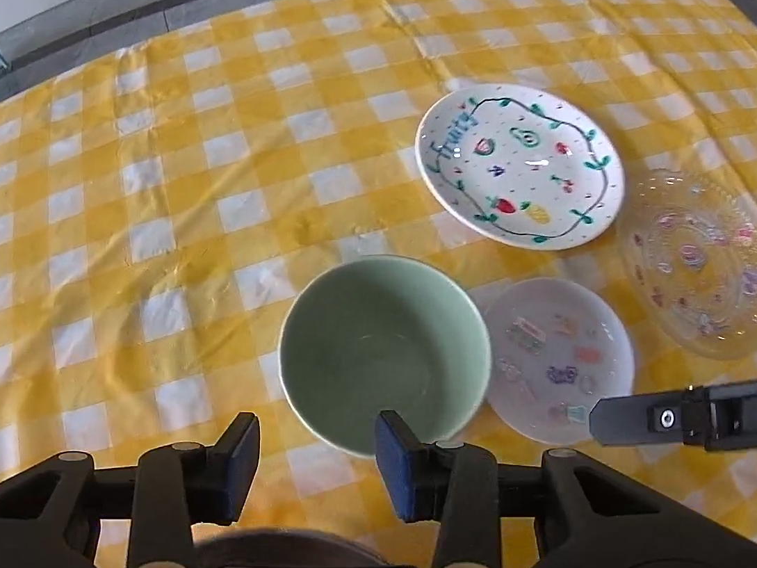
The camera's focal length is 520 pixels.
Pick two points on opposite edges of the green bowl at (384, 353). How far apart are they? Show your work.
Actual size ≈ 10.1 cm
Edge pixels: (279, 375), (487, 331)
Size in pixels = √((487 - 279)² + (375 - 331)²) = 213 px
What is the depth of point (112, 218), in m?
0.34
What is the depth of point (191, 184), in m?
0.35
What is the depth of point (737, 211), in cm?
31.6
